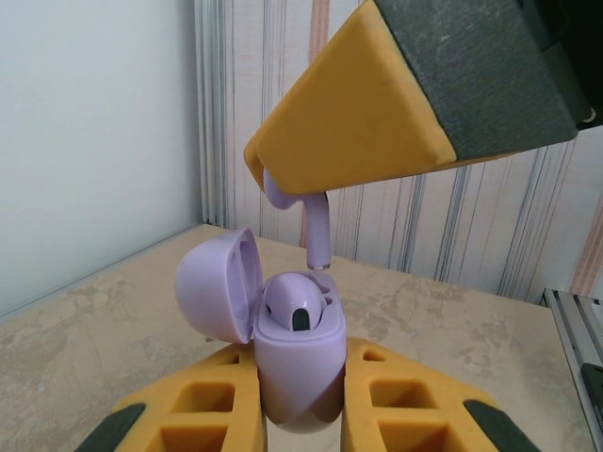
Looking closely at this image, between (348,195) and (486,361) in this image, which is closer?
(486,361)

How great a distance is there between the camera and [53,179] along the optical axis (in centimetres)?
61.8

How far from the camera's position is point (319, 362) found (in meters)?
0.071

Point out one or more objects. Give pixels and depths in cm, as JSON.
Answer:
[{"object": "purple charging case", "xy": [297, 363], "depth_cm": 7.1}, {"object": "lid", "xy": [219, 282], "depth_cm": 7.3}]

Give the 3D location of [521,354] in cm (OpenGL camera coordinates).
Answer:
(30.1, -17.6, -48.9)

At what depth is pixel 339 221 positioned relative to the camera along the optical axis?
795 millimetres

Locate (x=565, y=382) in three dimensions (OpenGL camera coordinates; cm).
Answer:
(32.8, -19.5, -44.5)

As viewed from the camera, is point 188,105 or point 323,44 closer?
point 323,44

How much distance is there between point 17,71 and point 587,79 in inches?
26.98

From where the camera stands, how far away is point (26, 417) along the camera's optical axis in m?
0.366

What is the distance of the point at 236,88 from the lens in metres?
0.806

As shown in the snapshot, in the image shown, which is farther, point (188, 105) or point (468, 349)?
point (188, 105)

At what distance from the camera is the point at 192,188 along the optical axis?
94.5 centimetres

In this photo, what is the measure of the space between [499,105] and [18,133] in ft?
2.230

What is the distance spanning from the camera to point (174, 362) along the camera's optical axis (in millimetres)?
447

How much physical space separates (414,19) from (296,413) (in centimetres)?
8.2

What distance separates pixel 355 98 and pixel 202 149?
2.758 feet

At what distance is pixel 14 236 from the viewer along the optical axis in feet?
1.915
